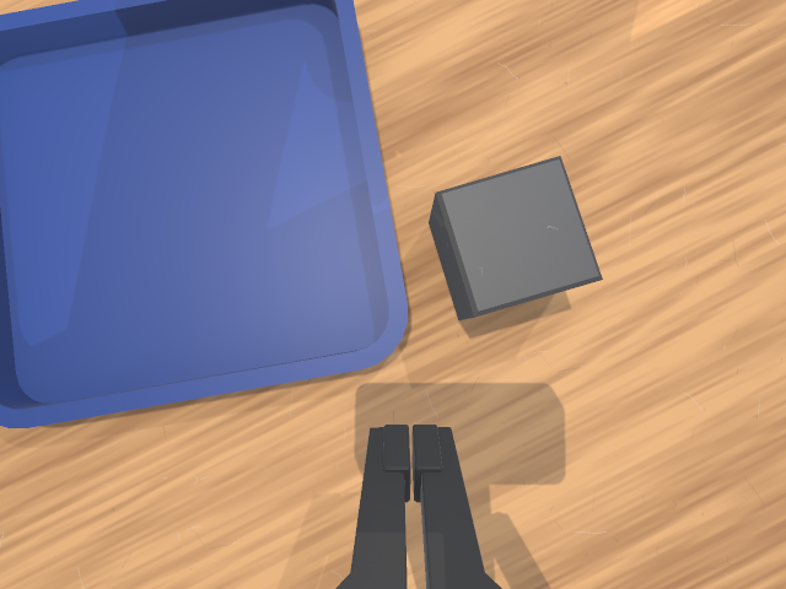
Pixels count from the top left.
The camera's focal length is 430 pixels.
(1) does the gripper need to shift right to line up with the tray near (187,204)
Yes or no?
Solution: No.
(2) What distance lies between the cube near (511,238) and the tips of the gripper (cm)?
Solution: 6.7
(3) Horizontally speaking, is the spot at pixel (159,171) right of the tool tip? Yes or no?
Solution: No.
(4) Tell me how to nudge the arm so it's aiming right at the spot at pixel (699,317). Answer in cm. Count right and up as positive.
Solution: 11.7, 0.5
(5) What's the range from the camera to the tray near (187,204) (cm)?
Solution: 17.5
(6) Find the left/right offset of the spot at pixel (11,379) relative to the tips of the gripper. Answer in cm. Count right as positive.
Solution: -15.5
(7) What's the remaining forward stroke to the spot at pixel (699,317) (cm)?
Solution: 5.9
